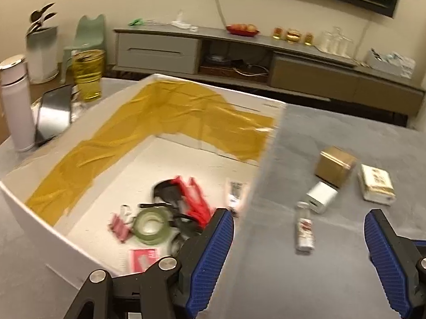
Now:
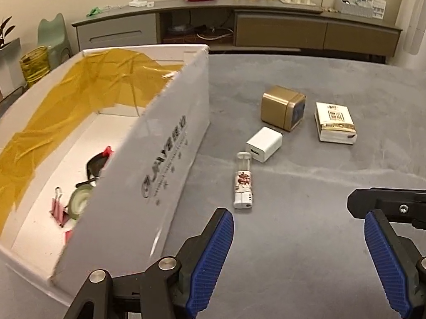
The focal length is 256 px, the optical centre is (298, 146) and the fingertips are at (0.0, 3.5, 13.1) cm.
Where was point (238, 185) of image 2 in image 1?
[301, 230]
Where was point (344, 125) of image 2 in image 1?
[386, 189]
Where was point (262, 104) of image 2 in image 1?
[320, 160]
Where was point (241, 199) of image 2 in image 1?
[305, 244]
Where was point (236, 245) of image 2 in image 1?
[299, 281]
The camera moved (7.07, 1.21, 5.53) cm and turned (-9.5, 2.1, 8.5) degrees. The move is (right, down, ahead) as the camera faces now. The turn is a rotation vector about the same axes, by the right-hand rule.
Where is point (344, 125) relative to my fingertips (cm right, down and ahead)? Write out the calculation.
Match in image 1: (386, 189)
Lens distortion: too large to triangulate
Depth ≈ 36.8 cm
Right of the camera = (x − centre x) × depth ÷ focal length = (344 − 298) × 36.8 ÷ 256 = 6.6 cm
Down from the camera = (y − centre y) × depth ÷ focal length = (125 − 146) × 36.8 ÷ 256 = -3.0 cm
Offset = (right, down, depth) − fingertips = (6.6, -3.0, 36.8) − (0.0, 3.5, 13.1) = (6.6, -6.5, 23.7) cm
Would closing now pinch that exact spot? no
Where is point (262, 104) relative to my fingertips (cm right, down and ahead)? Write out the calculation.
Match in image 1: (320, 160)
Lens distortion: small
Corrected for the turn = (320, 160) rotated by (9.5, -2.1, -8.5) degrees = (309, 115)
Disparity in x = 309 − 262 = 47 px
Pixels from centre = 309 − 298 = 11 px
Depth = (focal length × move right − pixels from centre × move ahead) ÷ disparity = (256 × 7.07 − 11 × 5.53) ÷ 47 = (1809.92 − 60.83) ÷ 47 = 1749.09 ÷ 47 = 37.2 cm
Right of the camera = (x − centre x) × depth ÷ focal length = (262 − 298) × 37.2 ÷ 256 = -5.2 cm
Down from the camera = (y − centre y) × depth ÷ focal length = (104 − 146) × 37.2 ÷ 256 = -6.1 cm
Offset = (right, down, depth) − fingertips = (-5.2, -6.1, 37.2) − (0.0, 3.5, 13.1) = (-5.2, -9.6, 24.1) cm
Would closing now pinch that exact spot? no
